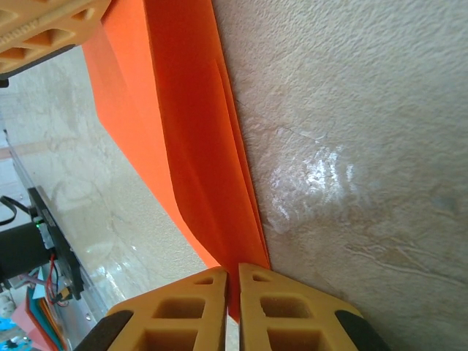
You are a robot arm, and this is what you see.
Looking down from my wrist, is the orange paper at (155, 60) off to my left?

Yep.

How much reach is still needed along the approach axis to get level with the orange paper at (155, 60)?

Around 0.011 meters.

